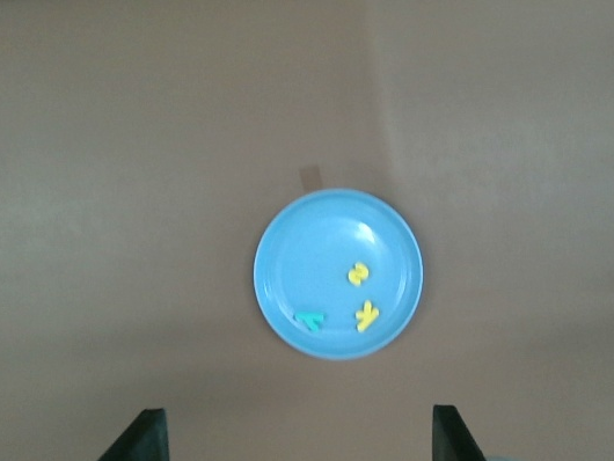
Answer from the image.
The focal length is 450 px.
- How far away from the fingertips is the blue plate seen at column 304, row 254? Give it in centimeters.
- ~38.0 centimeters
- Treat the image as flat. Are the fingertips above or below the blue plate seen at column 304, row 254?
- below
